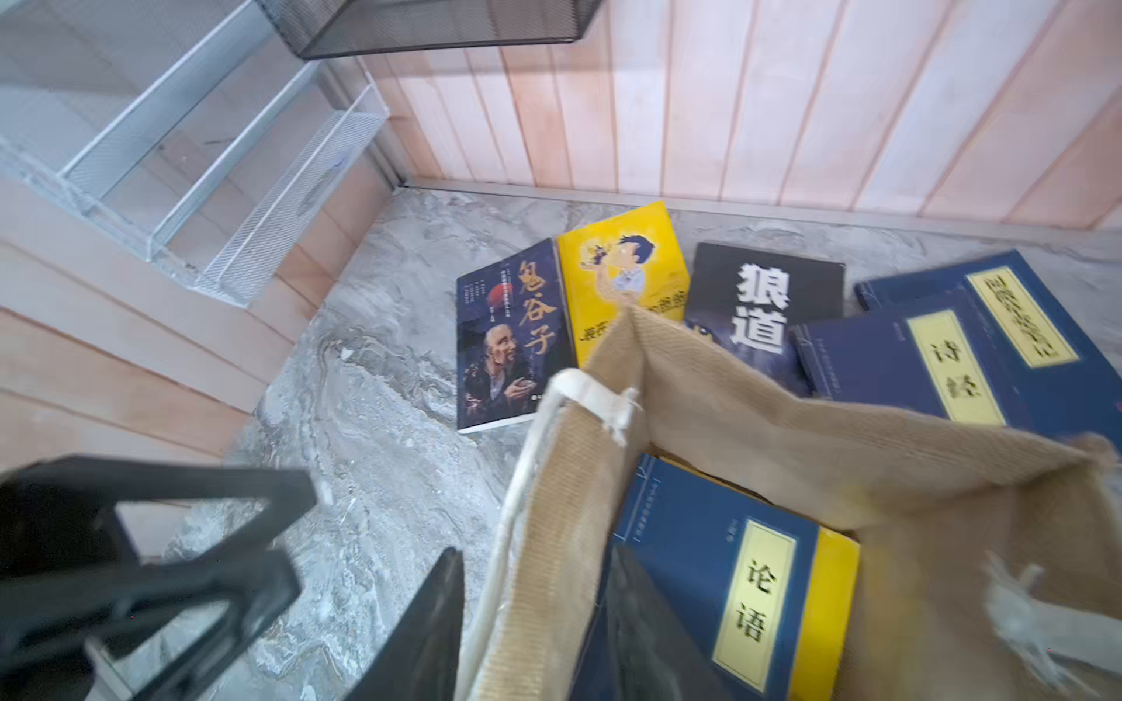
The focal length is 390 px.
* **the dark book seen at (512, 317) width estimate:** 14.8 cm
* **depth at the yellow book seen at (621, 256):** 49.3 cm
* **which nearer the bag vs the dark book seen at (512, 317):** the bag
